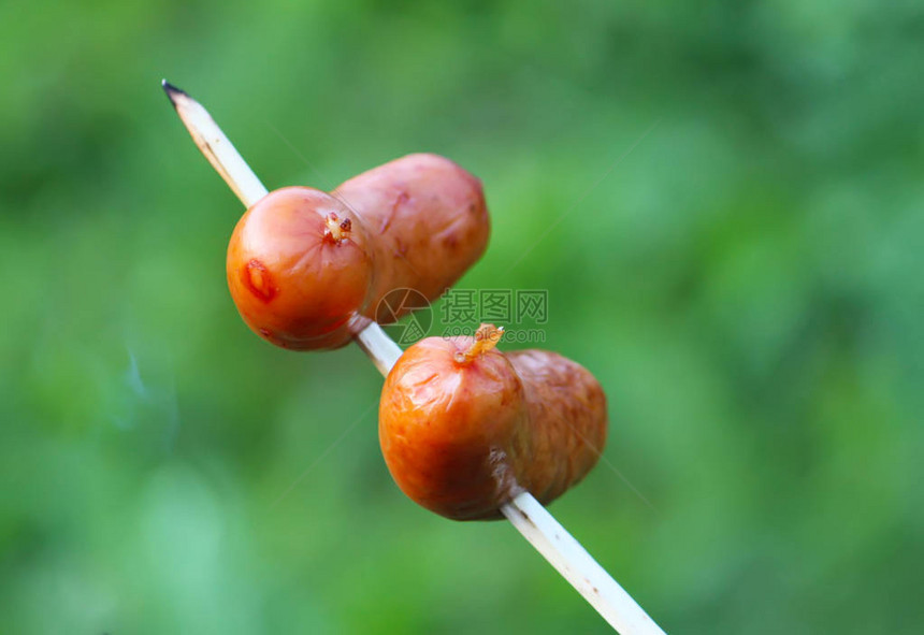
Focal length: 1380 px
<question>How far from the camera would you say the wooden stick at <216, 146> is? Tell me briefly.</question>
<answer>It's roughly 25.4 cm from the lens.</answer>
<question>Find the true width of the wooden stick at <216, 146>. Tell me briefly.</question>
<answer>My estimate is 0.5 cm.</answer>
<question>Determine the physical width of the grilled sausage at <354, 249>. Tell me briefly.</question>
<answer>Looks like 2.5 cm.</answer>
<question>Between the wooden stick at <216, 146> and the lower sausage at <487, 423>, how far is it? Tell me briefly.</question>
<answer>Roughly 7.6 cm in a straight line.</answer>
<question>From this vantage point, how far off is the lower sausage at <487, 423>? Tell me briefly.</question>
<answer>The lower sausage at <487, 423> sits about 22.2 cm away.</answer>
